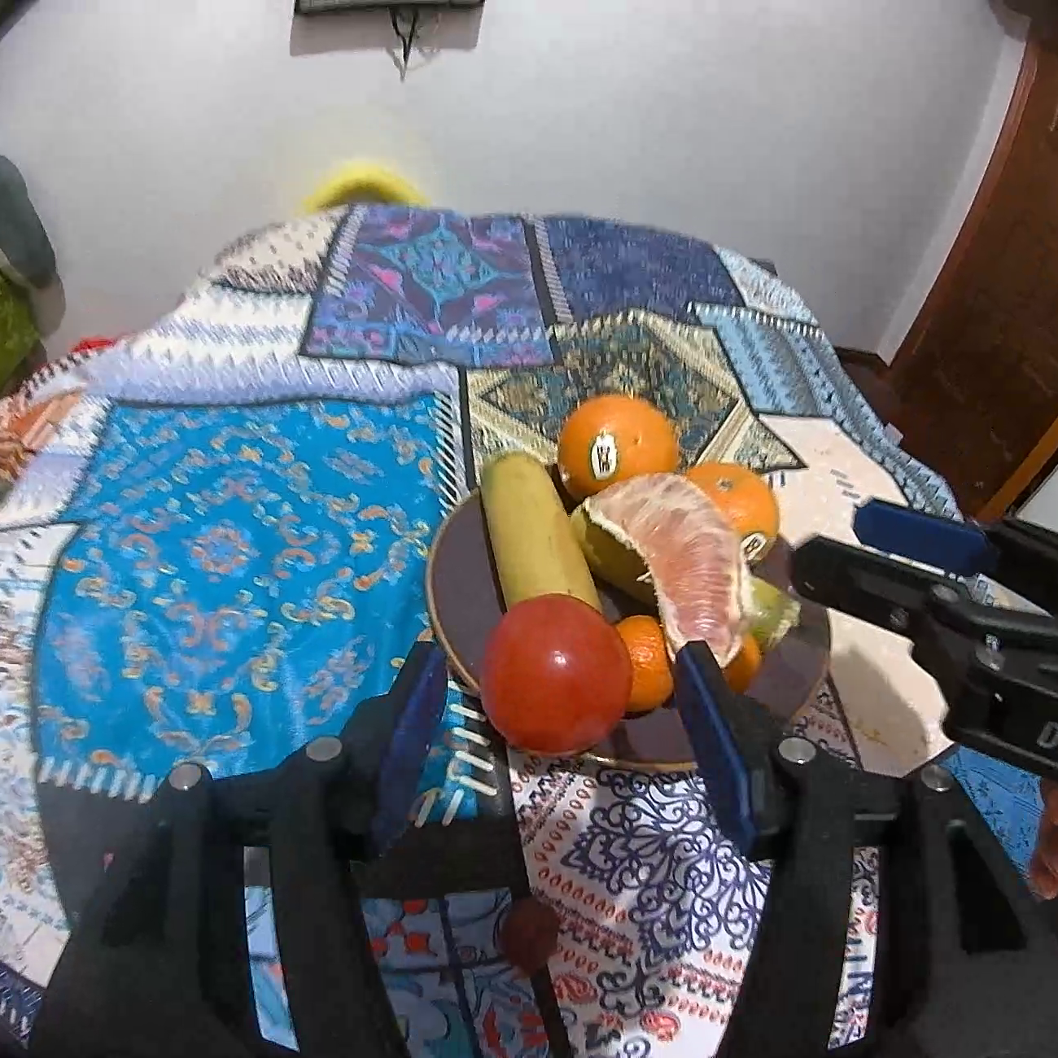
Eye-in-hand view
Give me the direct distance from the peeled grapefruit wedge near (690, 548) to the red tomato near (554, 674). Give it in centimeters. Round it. 8 cm
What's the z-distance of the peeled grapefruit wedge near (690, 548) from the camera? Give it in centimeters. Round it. 19 cm
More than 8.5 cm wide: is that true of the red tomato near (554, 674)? No
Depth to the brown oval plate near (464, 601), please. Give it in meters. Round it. 0.21 m
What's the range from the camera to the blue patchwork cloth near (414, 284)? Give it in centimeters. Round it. 38 cm
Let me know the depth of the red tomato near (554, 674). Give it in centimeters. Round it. 14 cm
